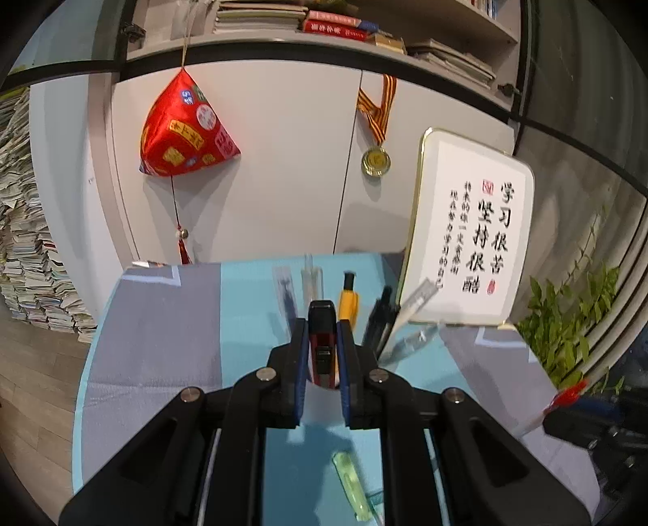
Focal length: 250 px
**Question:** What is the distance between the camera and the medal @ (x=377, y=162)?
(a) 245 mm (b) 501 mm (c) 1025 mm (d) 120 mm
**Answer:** b

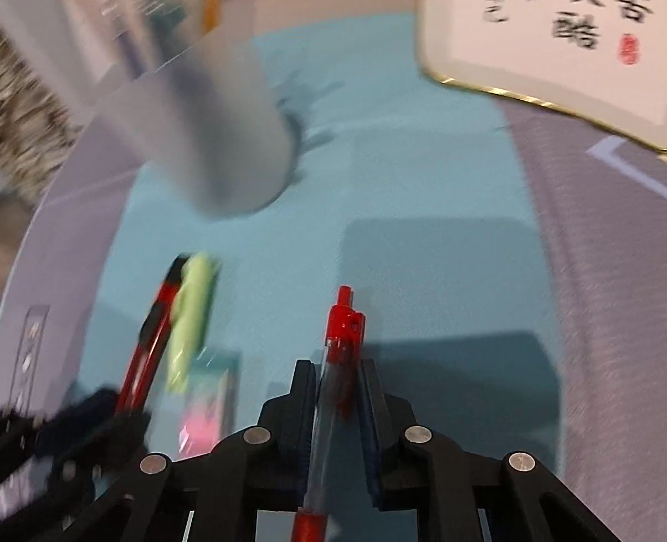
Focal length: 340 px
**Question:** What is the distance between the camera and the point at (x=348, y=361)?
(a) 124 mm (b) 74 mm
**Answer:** a

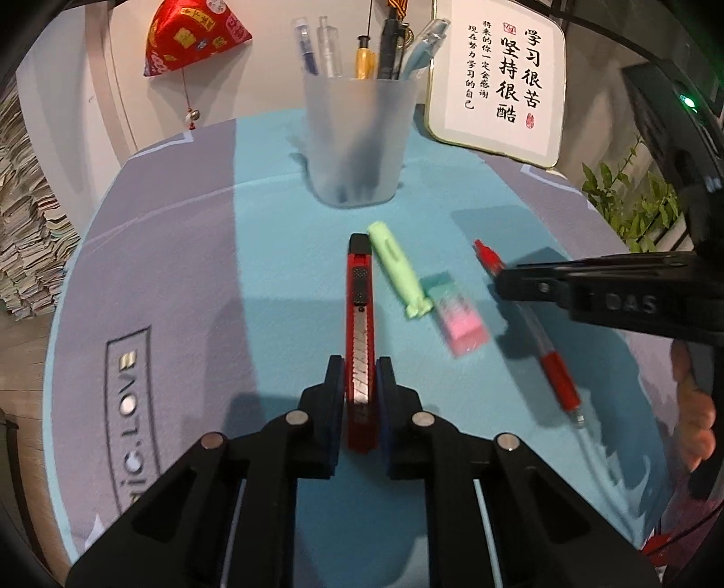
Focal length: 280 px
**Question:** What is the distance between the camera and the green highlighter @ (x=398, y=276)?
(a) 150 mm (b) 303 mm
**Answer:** a

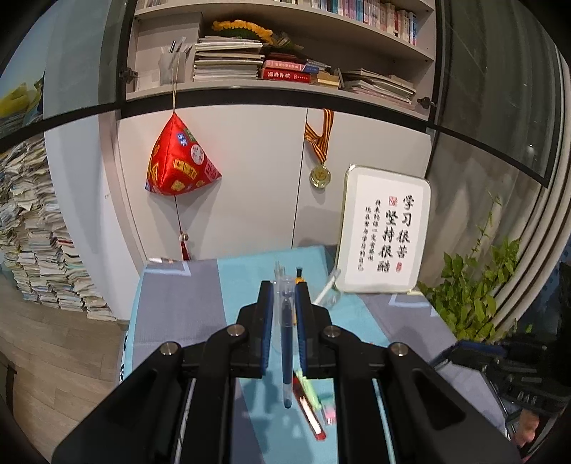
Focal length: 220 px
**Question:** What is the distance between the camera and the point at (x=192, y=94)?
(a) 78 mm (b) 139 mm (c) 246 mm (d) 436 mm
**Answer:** d

